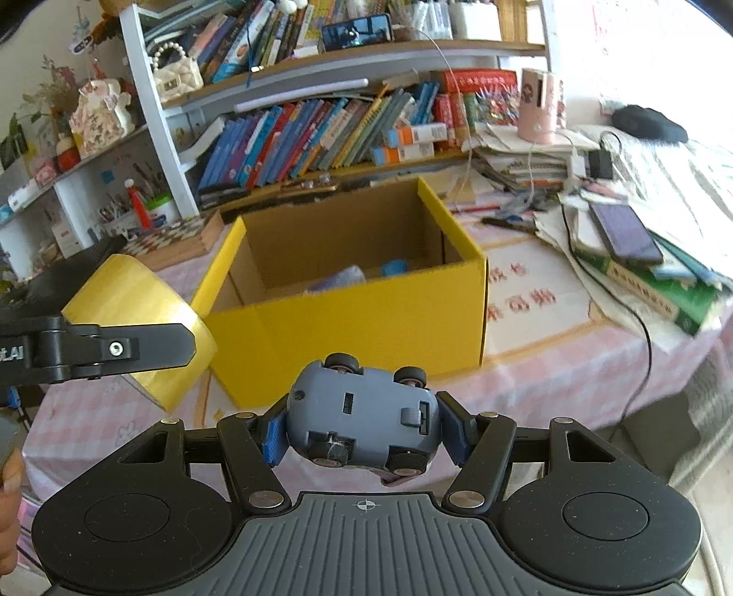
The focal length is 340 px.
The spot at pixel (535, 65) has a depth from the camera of seven hundred sixty-four millimetres.
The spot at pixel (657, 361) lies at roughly two hundred eighty-seven millimetres from the camera.
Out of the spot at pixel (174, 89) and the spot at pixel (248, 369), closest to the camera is the spot at pixel (248, 369).
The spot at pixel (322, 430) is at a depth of ninety-nine millimetres.
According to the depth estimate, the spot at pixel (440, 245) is three hundred fifty-two millimetres from the camera.
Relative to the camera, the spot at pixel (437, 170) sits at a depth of seven hundred fifty-five millimetres.
